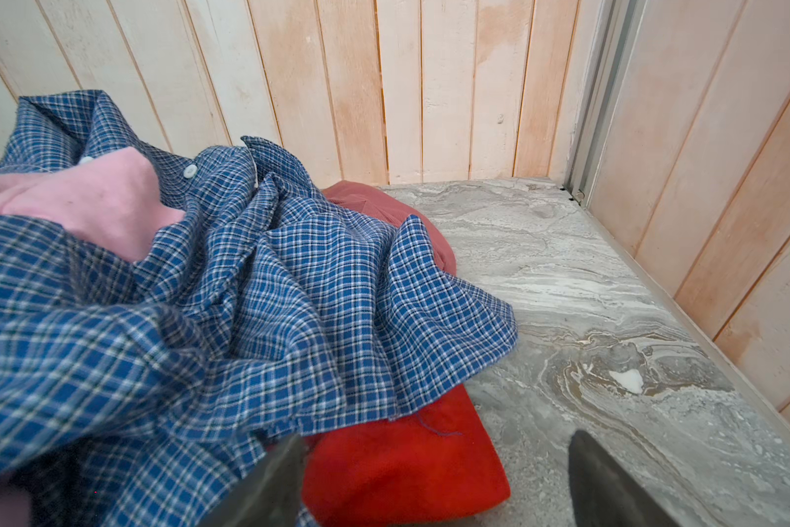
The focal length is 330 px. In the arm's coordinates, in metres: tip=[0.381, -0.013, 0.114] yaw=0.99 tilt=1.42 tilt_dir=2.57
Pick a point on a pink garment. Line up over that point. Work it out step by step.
Pink garment: at (97, 198)
Spot straight below the gripper: below the image
Gap right in the image ≈ -0.162 m
Gap up in the image ≈ 0.099 m
Image right, in the arm's axes = (cos(yaw), sin(yaw)) = (cos(0.99), sin(0.99)) = (0.549, 0.836)
Image up, in the arm's axes = (-sin(yaw), cos(yaw)) = (-0.836, 0.549)
Move = gap right × image right + gap up × image up = -0.162 × (0.549, 0.836) + 0.099 × (-0.836, 0.549) = (-0.172, -0.081) m
Target = tip + move = (0.381, -0.013) + (-0.172, -0.081) = (0.209, -0.094) m
Distance to move = √((-0.172)² + (-0.081)²) = 0.190 m
Lined up to begin with (within 0.02 m)? 0.190 ≥ 0.02, so no
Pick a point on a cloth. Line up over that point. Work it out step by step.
Cloth: at (288, 319)
Spot straight below the gripper: below the image
Gap right in the image ≈ -0.064 m
Gap up in the image ≈ 0.055 m
Image right, in the arm's axes = (cos(yaw), sin(yaw)) = (cos(0.99), sin(0.99)) = (0.549, 0.836)
Image up, in the arm's axes = (-sin(yaw), cos(yaw)) = (-0.836, 0.549)
Move = gap right × image right + gap up × image up = -0.064 × (0.549, 0.836) + 0.055 × (-0.836, 0.549) = (-0.081, -0.023) m
Target = tip + move = (0.381, -0.013) + (-0.081, -0.023) = (0.300, -0.036) m
Distance to move = √((-0.081)² + (-0.023)²) = 0.084 m
Lined up to begin with (within 0.02 m)? 0.084 ≥ 0.02, so no
